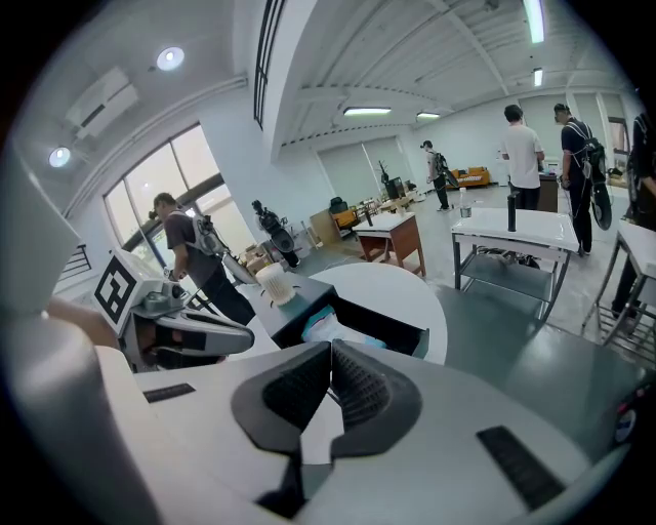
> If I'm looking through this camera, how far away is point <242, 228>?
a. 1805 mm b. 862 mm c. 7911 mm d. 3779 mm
d
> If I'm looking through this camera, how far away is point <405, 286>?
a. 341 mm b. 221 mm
a
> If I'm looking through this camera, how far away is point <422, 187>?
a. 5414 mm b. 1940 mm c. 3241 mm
a
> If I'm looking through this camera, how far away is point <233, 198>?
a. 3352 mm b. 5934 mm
a
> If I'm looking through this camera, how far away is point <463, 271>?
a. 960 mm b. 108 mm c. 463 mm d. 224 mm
a
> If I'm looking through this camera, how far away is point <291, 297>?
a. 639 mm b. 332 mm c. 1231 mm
b
